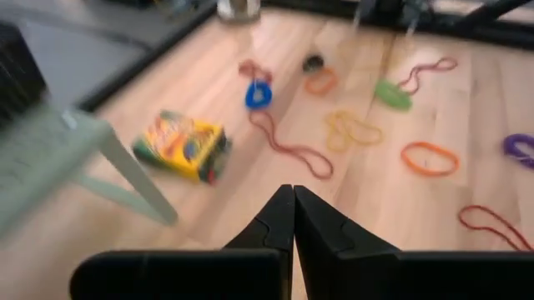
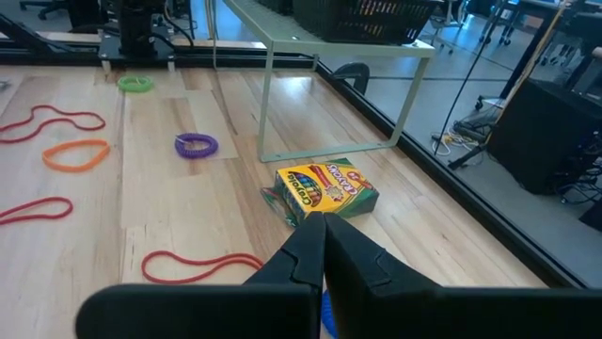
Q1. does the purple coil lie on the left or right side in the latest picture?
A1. left

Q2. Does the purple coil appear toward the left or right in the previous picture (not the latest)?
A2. right

